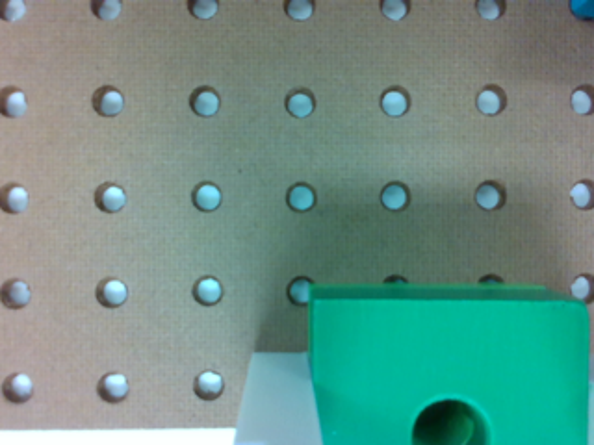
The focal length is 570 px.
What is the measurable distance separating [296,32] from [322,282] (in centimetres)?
6.5

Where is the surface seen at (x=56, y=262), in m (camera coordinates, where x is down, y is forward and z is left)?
(0.011, 0.148, 0.062)

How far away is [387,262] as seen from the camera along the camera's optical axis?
0.149 m

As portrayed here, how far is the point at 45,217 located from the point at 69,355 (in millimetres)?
36

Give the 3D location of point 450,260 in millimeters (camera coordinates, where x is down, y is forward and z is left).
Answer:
(10, 150, -40)

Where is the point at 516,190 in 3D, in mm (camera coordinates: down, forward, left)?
(-8, 150, -57)

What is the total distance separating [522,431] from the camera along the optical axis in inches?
4.64

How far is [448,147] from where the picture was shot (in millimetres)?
149

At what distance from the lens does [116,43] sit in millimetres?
147

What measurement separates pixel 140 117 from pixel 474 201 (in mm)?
89

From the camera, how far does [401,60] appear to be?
148 millimetres

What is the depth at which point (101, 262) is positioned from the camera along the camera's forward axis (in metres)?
0.148

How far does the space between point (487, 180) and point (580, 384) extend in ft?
0.180

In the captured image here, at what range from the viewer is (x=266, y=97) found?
0.485ft

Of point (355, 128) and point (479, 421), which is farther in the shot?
point (355, 128)

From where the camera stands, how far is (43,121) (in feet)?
0.483

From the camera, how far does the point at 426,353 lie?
11.9 centimetres

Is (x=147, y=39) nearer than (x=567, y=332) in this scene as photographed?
No

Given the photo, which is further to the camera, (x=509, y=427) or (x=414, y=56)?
(x=414, y=56)

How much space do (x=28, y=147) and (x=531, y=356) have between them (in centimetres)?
13.0
